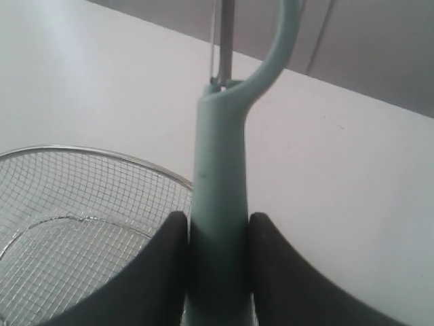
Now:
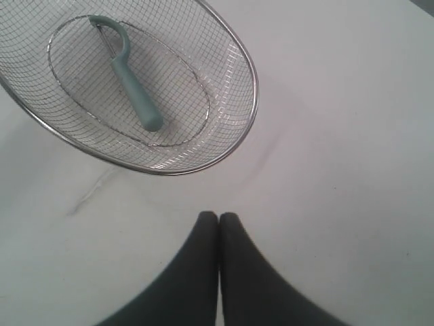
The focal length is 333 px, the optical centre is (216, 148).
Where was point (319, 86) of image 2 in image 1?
[356, 243]
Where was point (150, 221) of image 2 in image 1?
out of view
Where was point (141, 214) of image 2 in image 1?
out of view
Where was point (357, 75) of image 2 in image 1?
[399, 217]
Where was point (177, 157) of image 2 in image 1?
out of view
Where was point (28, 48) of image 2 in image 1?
out of view
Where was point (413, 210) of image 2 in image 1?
out of view
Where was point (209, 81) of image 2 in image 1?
hidden
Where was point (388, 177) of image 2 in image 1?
out of view
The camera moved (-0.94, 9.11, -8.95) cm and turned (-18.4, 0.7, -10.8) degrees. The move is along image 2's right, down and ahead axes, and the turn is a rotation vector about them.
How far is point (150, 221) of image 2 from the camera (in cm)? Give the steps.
In image 1: out of view, so can't triangulate
Depth ≈ 37.6 cm
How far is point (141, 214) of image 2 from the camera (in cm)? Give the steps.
In image 1: out of view, so can't triangulate
Depth ≈ 37.7 cm
